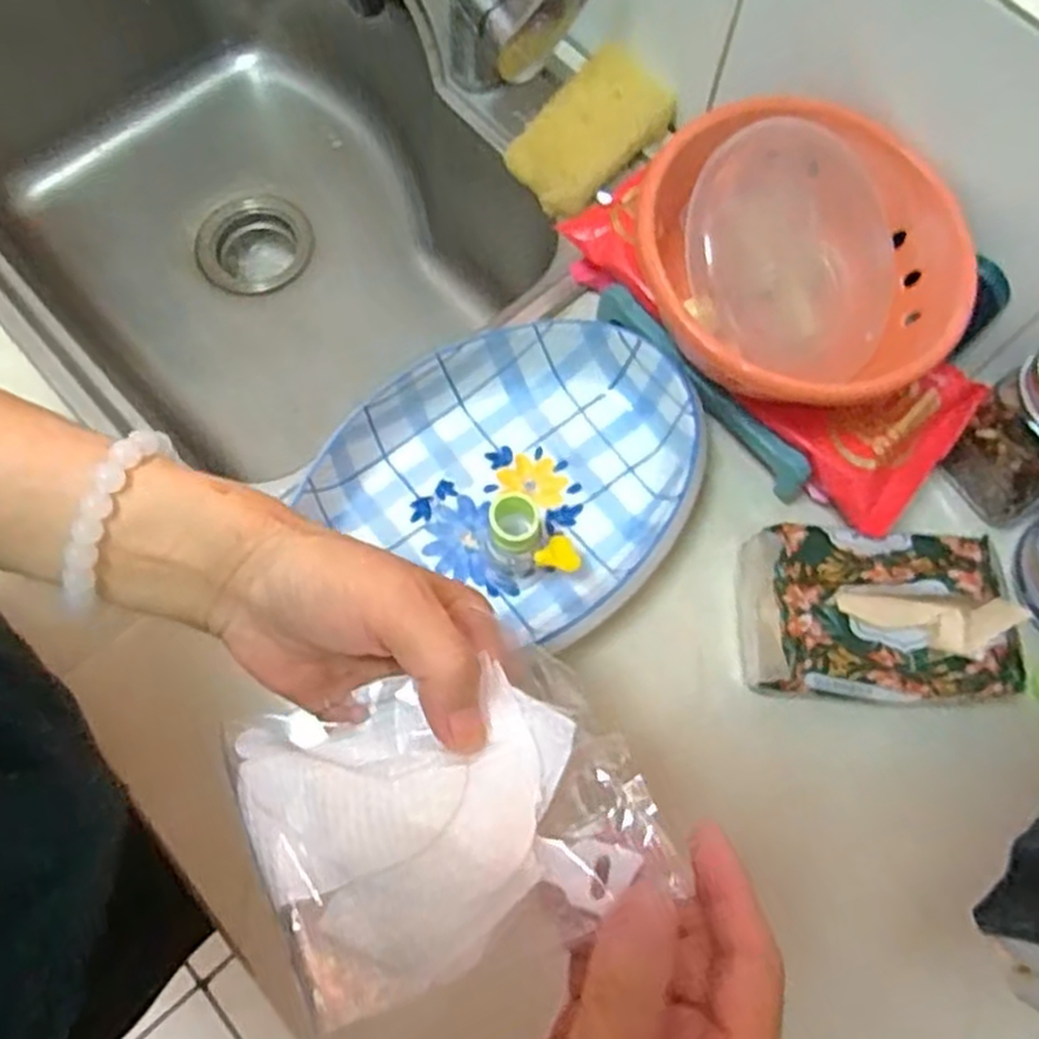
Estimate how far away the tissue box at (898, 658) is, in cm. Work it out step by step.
Endpoints: (735, 609), (1018, 630)
Real size ≈ 15.7 cm
Size in the image = sqrt((1018 - 735)^2 + (630 - 609)^2) = 284 px
Focal length ≈ 850 px
Depth = focal length * real size / size in the image = 850 * 15.7 / 284 = 47.0 cm
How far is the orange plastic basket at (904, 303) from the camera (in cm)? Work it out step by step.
Endpoints: (637, 249), (975, 249)
Real size ≈ 18.8 cm
Size in the image = 975 - 637 = 338 px
Depth = focal length * real size / size in the image = 850 * 18.8 / 338 = 47.3 cm
